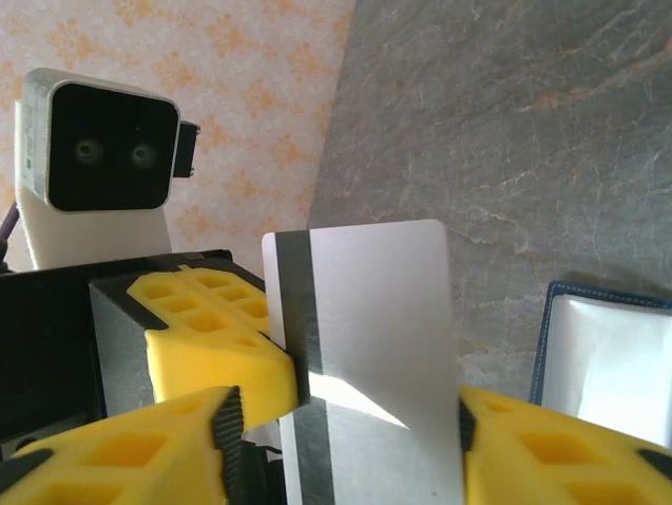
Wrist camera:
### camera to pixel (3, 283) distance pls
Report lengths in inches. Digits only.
4.8

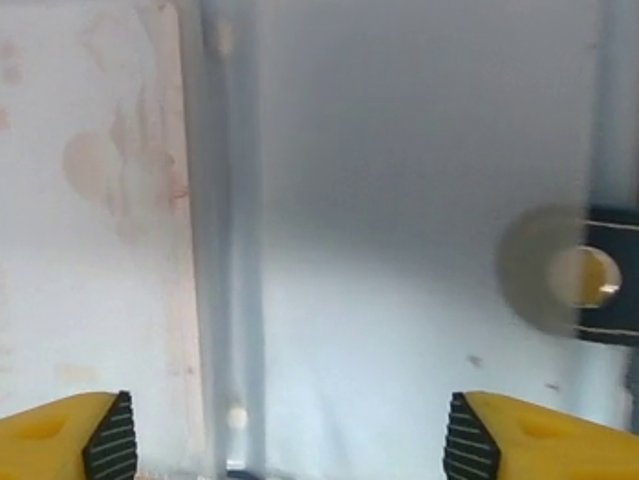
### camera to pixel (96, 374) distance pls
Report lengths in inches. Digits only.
5.5

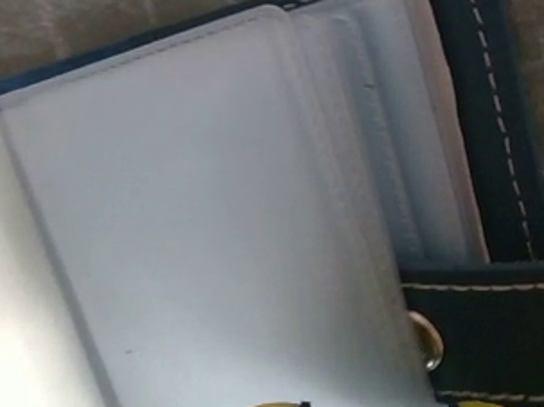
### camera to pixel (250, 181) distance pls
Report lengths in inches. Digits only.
4.1

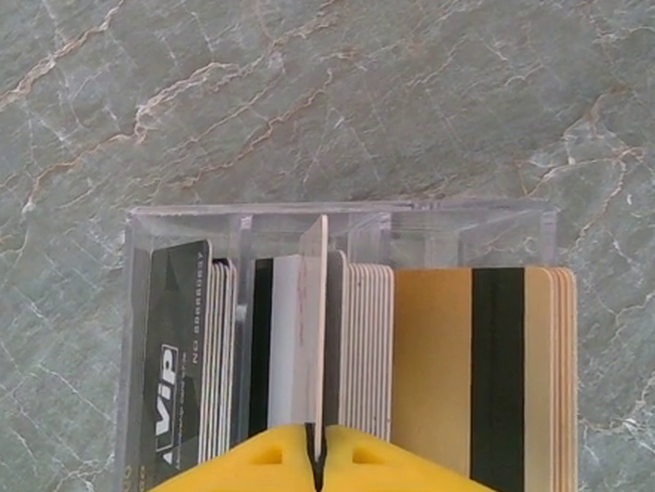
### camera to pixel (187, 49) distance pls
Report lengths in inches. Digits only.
7.8

